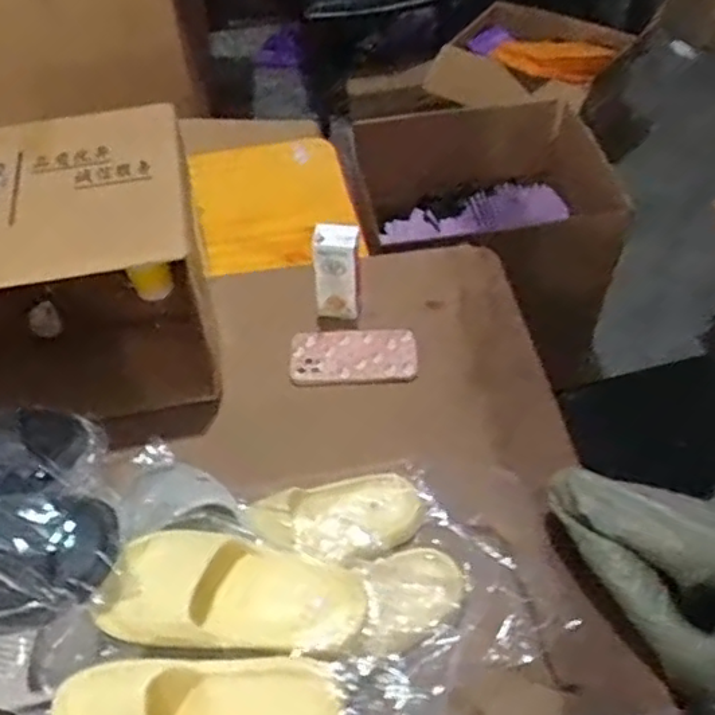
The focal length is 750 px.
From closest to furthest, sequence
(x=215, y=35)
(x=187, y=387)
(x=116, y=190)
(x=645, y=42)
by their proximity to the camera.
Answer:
(x=116, y=190)
(x=187, y=387)
(x=645, y=42)
(x=215, y=35)

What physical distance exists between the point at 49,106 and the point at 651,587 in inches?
72.02

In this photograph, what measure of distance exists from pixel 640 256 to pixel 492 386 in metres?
0.782

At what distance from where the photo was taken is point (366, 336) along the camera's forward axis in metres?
0.957

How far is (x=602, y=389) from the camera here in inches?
46.01

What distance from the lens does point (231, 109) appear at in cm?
233.5

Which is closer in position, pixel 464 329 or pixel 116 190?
pixel 116 190

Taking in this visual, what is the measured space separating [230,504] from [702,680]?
478 millimetres

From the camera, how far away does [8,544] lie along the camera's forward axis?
60.7 cm

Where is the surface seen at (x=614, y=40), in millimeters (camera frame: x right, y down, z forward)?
(636, -782, 1852)

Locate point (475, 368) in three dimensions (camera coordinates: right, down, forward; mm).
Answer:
(150, 15, 959)

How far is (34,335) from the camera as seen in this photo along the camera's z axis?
37.66 inches

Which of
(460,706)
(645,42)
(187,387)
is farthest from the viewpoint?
(645,42)

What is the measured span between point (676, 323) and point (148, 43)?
1.362m

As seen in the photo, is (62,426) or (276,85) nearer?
(62,426)

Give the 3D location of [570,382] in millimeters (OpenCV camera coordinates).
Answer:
(467, 54, 1642)

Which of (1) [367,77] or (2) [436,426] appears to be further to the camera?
(1) [367,77]

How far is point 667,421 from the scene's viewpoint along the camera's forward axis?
1191 mm

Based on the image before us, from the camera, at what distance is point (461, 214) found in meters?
1.528

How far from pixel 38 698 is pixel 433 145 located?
48.42 inches

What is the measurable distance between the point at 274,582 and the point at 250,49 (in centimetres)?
189.3

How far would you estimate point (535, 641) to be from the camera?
2.279 feet

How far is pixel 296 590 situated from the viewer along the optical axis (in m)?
0.673
